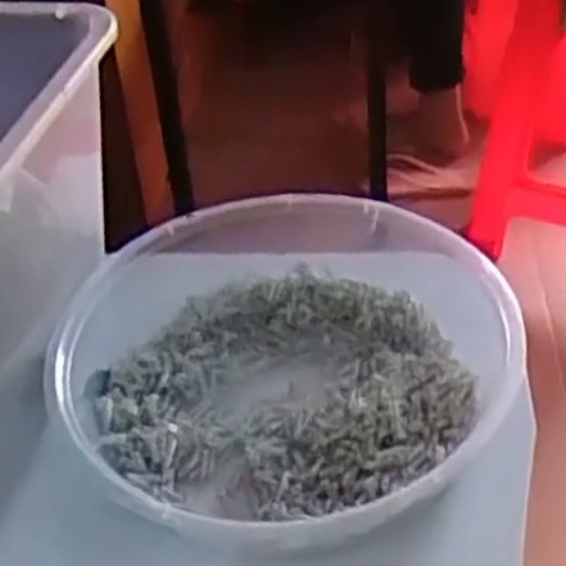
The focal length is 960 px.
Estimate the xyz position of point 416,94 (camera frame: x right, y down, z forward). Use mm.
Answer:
(274, -388, 1973)

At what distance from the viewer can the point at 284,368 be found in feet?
1.400

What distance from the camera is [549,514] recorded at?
1573 millimetres

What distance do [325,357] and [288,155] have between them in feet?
4.683

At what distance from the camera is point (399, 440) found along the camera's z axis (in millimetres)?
376

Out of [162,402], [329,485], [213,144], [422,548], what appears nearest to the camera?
[422,548]

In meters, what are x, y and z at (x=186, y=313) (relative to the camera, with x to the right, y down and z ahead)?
(-0.045, 0.014, 0.447)

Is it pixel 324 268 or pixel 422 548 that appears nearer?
pixel 422 548

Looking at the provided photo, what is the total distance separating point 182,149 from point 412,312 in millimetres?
1362

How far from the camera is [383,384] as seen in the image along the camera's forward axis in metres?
0.396

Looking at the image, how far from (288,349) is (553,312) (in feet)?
3.932

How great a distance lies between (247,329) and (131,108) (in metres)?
1.304

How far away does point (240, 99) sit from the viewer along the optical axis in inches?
70.31

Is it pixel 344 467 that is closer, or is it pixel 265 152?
pixel 344 467

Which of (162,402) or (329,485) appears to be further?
(162,402)

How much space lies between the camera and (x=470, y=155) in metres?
1.907

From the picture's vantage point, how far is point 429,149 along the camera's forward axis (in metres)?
2.121

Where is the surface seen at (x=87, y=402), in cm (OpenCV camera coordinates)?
(-8.1, 5.0, 40.2)

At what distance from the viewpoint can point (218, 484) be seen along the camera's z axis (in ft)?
1.247

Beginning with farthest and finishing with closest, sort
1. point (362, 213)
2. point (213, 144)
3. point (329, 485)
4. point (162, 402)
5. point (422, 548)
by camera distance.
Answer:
point (213, 144)
point (362, 213)
point (162, 402)
point (329, 485)
point (422, 548)

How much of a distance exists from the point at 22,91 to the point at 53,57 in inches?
0.89

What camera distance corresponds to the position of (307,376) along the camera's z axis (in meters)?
0.421

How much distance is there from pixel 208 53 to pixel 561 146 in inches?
27.54
